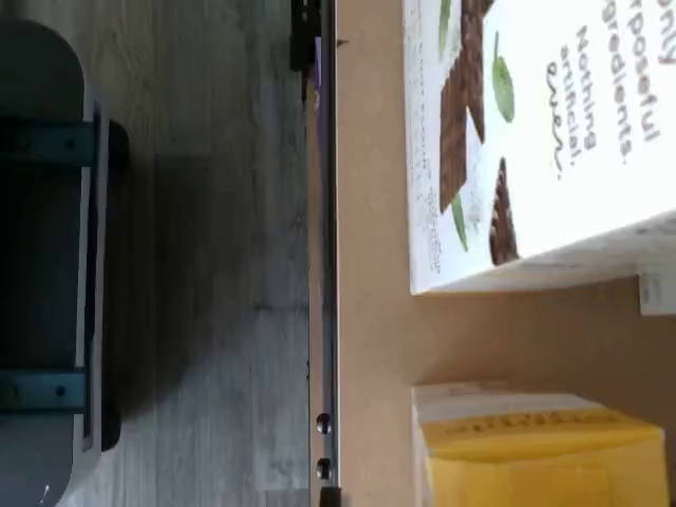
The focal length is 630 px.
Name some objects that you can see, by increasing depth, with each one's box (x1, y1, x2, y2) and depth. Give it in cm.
white cardboard box: [403, 0, 676, 294], 11.2 cm
gray plastic cart: [0, 20, 129, 507], 61.9 cm

